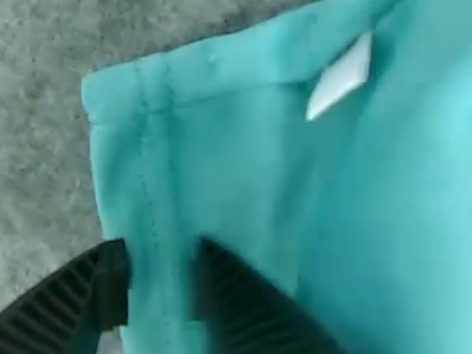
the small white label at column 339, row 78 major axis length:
0.7 in
